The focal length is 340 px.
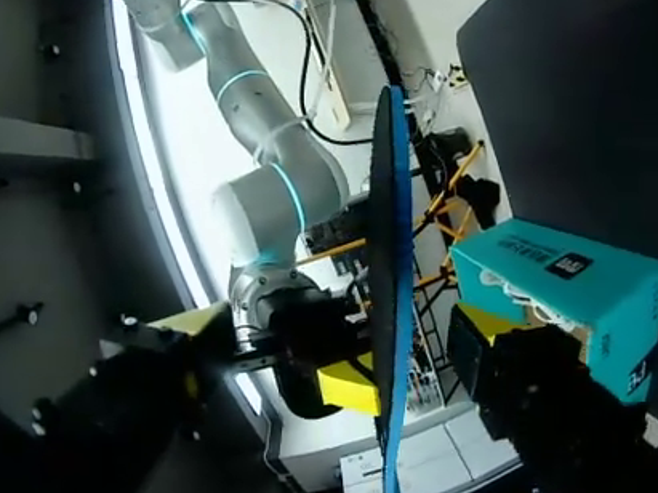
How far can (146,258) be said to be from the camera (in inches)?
117.73

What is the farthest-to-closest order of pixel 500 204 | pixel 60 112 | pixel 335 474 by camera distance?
pixel 335 474 → pixel 60 112 → pixel 500 204

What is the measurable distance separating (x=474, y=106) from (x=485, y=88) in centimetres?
165.4

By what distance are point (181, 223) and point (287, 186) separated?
2.969 metres

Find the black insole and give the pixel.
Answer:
(391,276)

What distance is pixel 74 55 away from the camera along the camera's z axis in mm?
2447

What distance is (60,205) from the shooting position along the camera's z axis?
2373 mm

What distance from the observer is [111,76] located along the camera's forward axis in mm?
2530

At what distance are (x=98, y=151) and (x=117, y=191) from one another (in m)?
0.449

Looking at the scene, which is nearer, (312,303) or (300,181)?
(312,303)

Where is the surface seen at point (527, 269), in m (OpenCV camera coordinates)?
(0.287, 0.044, 0.432)

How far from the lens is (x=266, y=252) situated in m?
0.391

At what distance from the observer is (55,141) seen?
6.546ft

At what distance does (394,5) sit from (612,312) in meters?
2.895

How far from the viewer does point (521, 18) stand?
1.126ft

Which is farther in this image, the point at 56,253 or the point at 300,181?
the point at 56,253

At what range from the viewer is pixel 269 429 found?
350.5cm

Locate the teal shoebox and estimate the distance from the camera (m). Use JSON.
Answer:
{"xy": [564, 285], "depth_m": 0.350}

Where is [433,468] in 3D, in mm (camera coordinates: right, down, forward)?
(870, 1999, 2400)
